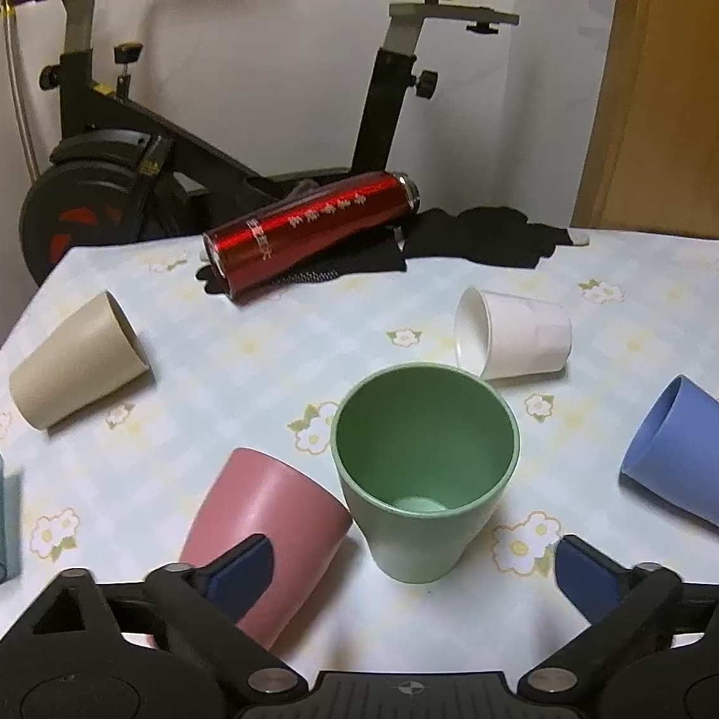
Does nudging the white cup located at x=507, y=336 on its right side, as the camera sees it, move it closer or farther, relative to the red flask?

closer

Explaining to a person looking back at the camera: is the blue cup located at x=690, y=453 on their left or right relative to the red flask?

left

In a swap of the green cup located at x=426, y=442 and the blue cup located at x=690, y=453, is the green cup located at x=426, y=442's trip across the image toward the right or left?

right

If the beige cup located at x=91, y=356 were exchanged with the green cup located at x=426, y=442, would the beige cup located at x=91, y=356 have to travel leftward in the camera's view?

no

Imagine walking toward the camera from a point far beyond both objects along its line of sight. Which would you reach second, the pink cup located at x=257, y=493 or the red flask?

the pink cup

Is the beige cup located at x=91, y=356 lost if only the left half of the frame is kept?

no

